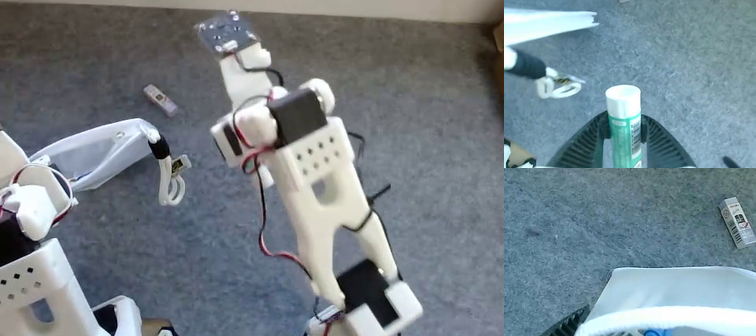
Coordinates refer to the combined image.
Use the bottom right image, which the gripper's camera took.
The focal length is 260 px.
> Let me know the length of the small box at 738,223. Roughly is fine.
I'd guess 6 cm.
